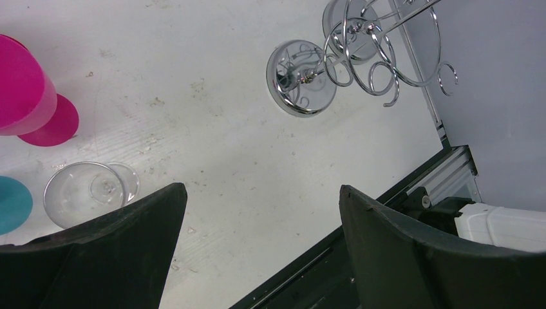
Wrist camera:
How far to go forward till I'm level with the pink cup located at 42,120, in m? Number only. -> 0.11
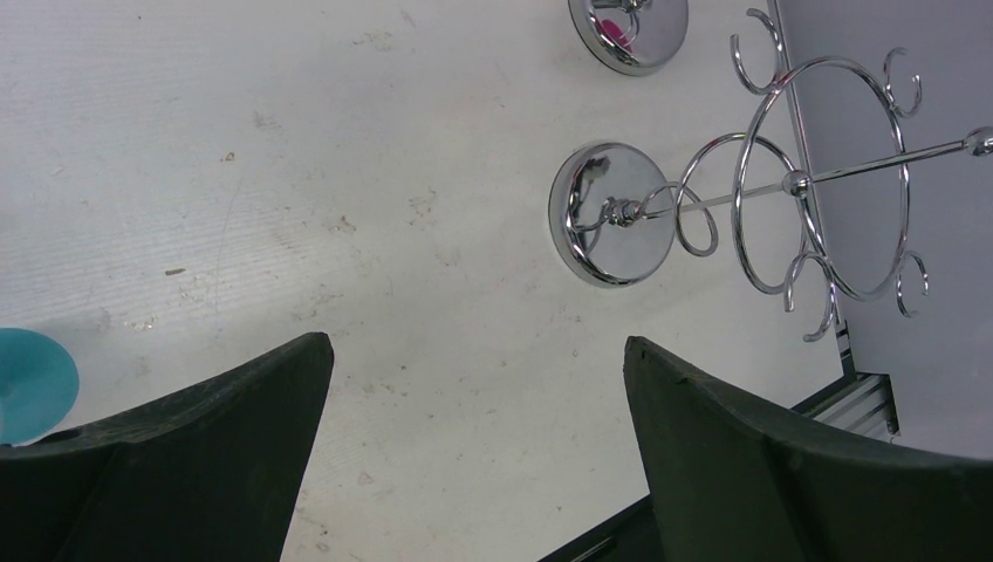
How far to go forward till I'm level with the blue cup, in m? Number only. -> 0.08
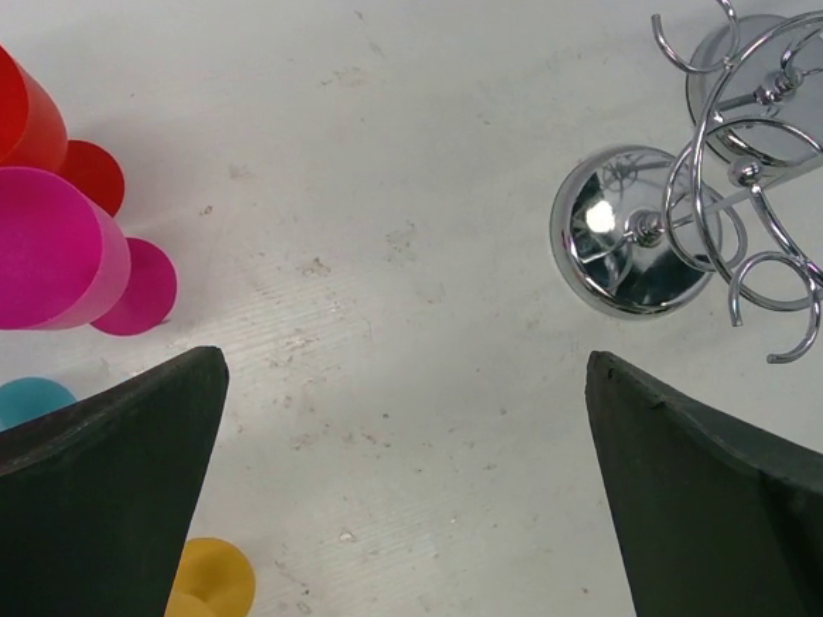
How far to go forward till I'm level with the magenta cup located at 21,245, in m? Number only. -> 0.13
